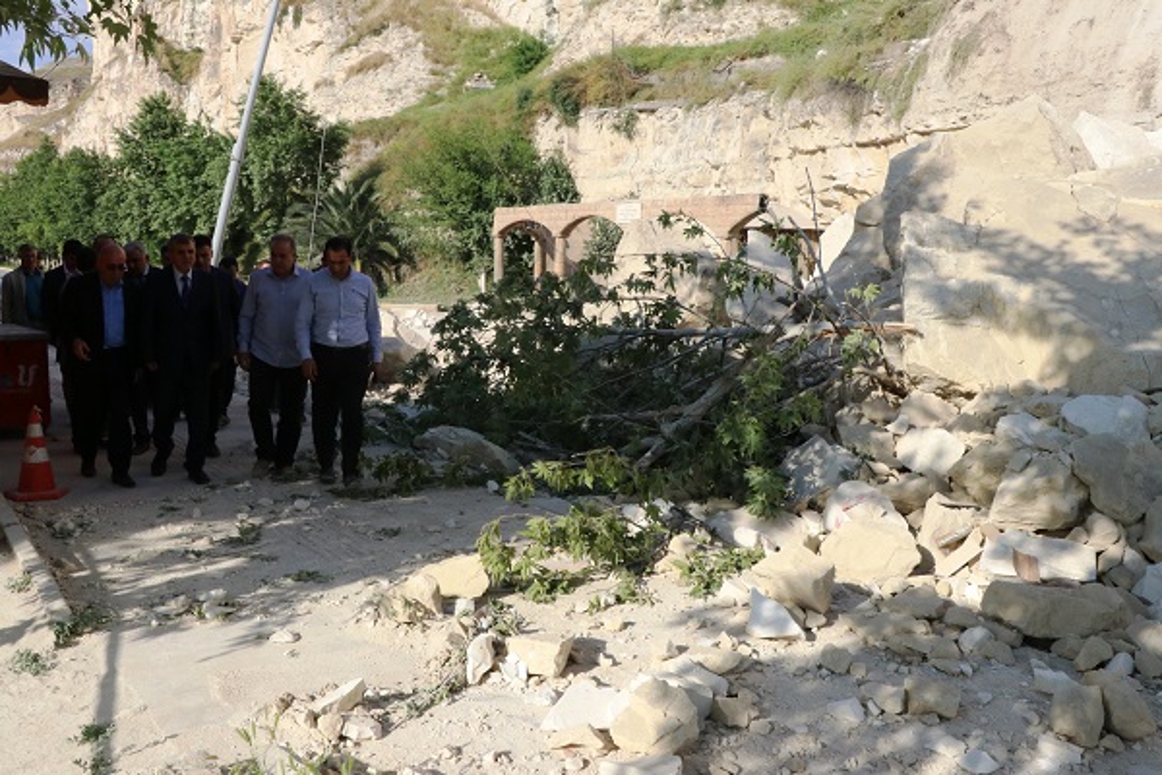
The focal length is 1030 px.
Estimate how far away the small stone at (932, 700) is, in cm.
341.4
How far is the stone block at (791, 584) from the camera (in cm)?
418.8
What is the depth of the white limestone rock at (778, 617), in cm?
398.6
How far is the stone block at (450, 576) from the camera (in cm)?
449.2
